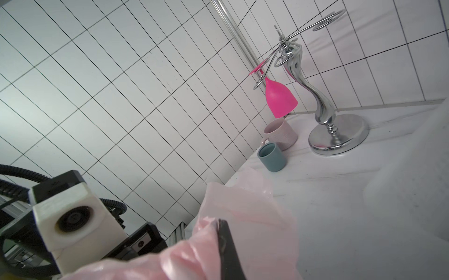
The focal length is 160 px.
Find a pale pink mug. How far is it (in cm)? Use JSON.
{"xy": [279, 132], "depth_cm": 57.1}
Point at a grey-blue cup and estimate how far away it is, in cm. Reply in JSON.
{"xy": [270, 155], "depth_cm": 51.5}
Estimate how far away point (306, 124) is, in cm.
62.4
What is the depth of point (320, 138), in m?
0.49
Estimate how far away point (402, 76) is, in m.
0.39
